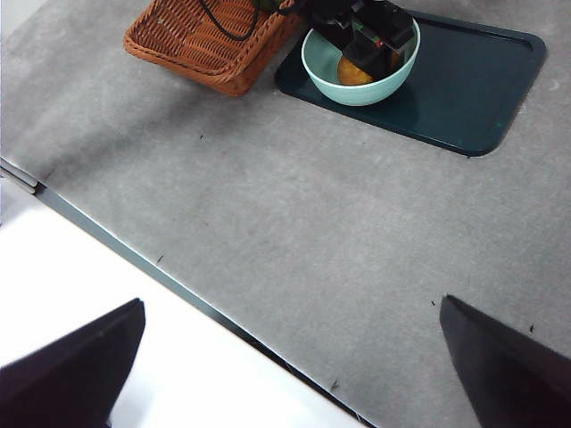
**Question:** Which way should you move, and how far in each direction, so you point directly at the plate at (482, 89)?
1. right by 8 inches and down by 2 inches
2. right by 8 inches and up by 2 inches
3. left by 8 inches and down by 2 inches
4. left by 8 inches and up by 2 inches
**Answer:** 2

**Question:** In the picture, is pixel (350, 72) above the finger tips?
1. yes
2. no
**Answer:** 1

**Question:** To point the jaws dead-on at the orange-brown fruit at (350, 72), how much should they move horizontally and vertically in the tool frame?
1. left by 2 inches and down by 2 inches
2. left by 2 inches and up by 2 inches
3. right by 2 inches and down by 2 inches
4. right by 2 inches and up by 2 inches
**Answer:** 4

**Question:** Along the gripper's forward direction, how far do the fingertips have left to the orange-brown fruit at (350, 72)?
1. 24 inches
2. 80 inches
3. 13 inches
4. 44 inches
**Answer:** 3

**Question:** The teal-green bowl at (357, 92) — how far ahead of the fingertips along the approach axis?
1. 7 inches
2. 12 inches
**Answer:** 2

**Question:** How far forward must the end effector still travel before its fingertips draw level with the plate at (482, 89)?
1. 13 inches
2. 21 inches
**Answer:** 1

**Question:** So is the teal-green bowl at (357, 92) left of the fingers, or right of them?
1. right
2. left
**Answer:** 1

